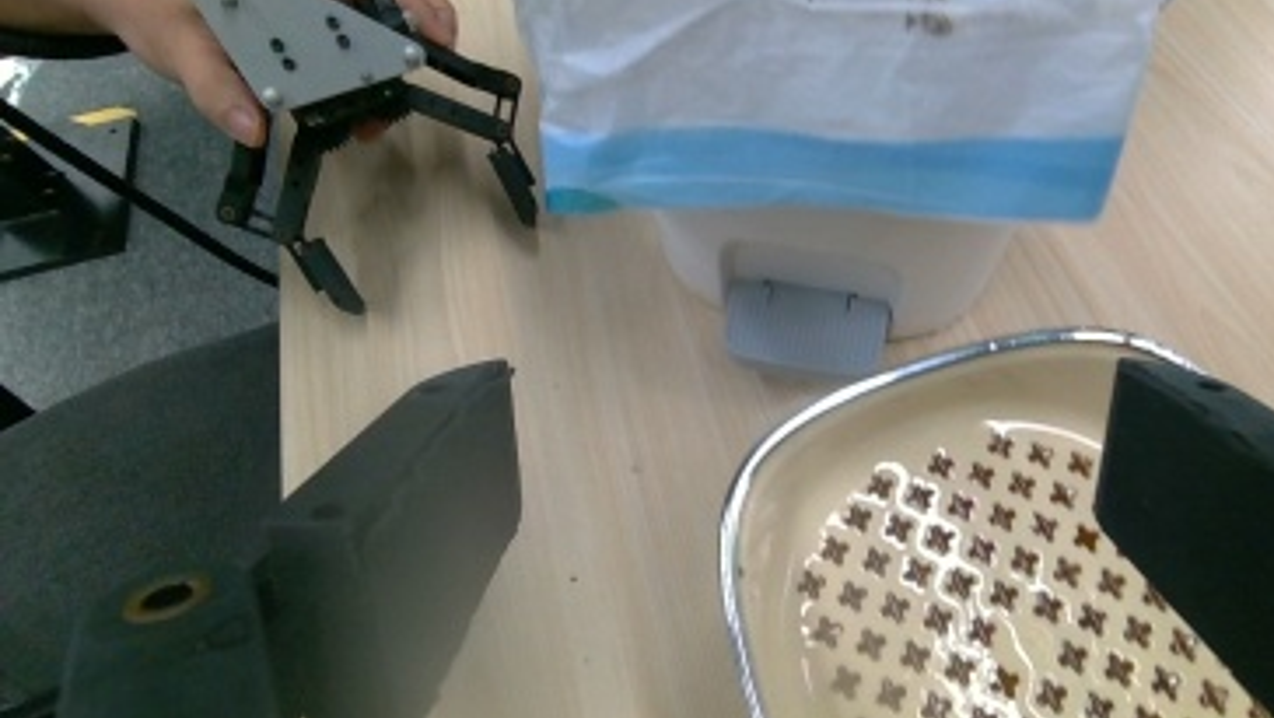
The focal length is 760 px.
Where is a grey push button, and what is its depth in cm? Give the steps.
Location: (806, 330)
Edge pixels: (730, 319), (882, 342)
Span in the image = sqrt((882 - 730)^2 + (342 - 319)^2) = 154 px
Real span: about 6.5 cm
Depth = focal length * real span / span in the image = 760 * 6.5 / 154 = 32.1 cm
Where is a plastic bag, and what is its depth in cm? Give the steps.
Location: (862, 71)
Edge pixels: (540, 77), (1142, 77)
Span in the image = 1142 - 540 = 602 px
Real span: about 13.6 cm
Depth = focal length * real span / span in the image = 760 * 13.6 / 602 = 17.2 cm
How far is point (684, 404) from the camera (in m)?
0.339
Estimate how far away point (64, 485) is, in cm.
39.0
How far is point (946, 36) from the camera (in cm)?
15.6
